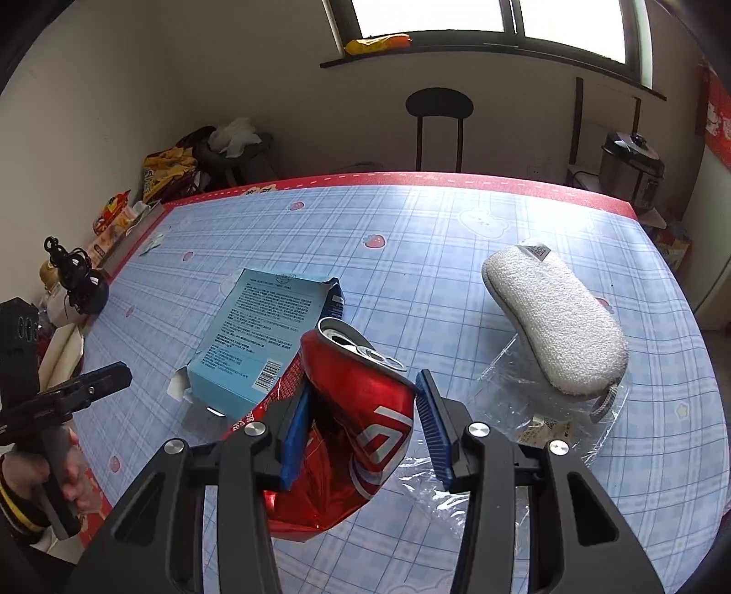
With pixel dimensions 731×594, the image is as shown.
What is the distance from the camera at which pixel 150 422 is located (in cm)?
24.4

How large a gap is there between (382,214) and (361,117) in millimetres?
926

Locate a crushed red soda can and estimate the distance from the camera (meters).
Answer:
(361, 411), 0.093 meters

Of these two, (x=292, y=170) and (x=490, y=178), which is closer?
(x=490, y=178)

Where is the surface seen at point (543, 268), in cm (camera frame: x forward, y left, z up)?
(20.6, -15.5, 3.0)

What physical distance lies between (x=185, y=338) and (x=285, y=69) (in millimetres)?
1166

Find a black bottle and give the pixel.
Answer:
[85,288]

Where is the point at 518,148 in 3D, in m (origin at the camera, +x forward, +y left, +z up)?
(0.957, -0.677, 0.682)

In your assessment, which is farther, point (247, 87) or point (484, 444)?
point (247, 87)

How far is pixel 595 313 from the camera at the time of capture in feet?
0.549

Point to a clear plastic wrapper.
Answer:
(539, 411)

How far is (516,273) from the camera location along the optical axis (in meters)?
0.210

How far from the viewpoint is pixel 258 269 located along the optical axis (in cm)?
35.8

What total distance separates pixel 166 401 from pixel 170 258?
330 mm

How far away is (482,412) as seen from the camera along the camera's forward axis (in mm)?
189

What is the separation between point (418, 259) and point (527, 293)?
0.438 ft

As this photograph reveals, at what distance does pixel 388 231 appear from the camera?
1.127 feet

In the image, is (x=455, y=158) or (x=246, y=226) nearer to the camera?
(x=246, y=226)

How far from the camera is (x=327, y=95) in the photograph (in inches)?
36.97

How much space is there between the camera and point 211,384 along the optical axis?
0.222 m
